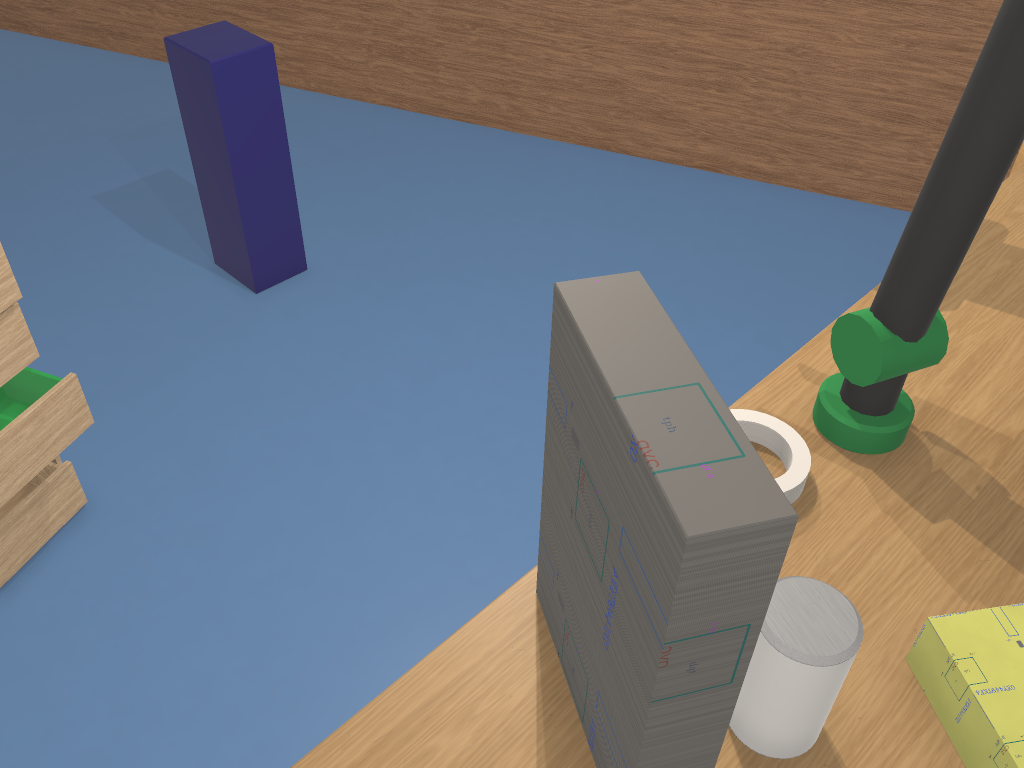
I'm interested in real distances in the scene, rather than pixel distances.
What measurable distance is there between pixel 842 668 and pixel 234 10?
11.502 ft

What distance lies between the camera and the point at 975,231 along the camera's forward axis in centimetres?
71.1

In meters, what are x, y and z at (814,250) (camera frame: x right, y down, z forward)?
(0.900, -0.397, 2.762)

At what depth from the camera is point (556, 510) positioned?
621 millimetres

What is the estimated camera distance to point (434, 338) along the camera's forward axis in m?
2.411

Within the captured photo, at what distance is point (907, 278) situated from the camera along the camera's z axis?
746 millimetres

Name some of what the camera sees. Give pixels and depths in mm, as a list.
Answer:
- box (649, 530): 442 mm

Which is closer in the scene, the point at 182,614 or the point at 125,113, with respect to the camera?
the point at 182,614

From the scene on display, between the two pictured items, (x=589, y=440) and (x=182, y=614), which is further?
(x=182, y=614)

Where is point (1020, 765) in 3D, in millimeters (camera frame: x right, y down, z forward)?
(315, 237, 575)

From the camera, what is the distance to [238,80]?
86.17 inches

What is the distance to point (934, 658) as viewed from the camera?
655 millimetres

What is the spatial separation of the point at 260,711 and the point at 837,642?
1.298m

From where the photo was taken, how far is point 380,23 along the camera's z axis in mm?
3251

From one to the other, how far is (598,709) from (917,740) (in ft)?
0.772

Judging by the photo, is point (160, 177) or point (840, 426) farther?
point (160, 177)

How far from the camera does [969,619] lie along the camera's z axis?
0.656 metres

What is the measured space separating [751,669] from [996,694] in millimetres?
168
